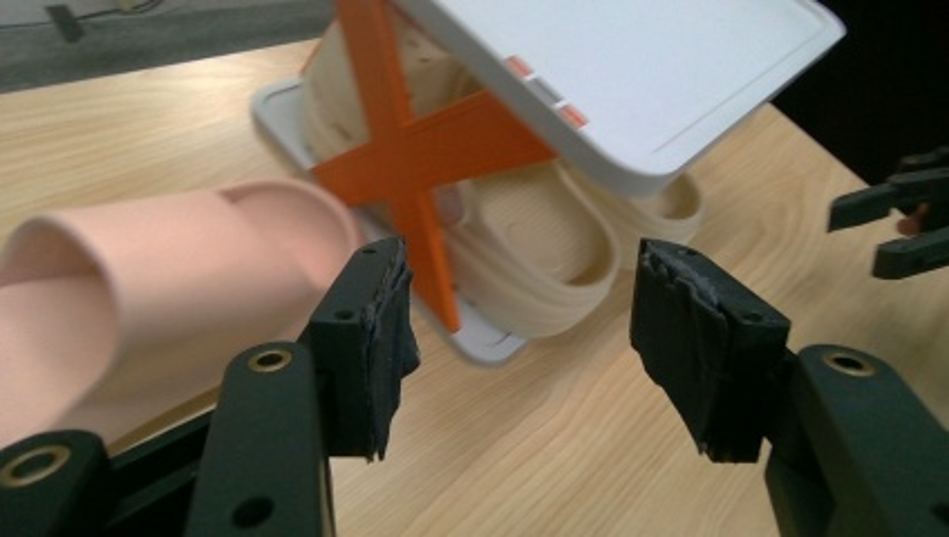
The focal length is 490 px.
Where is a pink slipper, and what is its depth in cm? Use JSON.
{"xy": [168, 278], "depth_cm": 19.7}
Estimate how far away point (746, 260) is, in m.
0.412
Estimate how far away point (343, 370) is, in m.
0.074
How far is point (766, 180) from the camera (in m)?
0.489
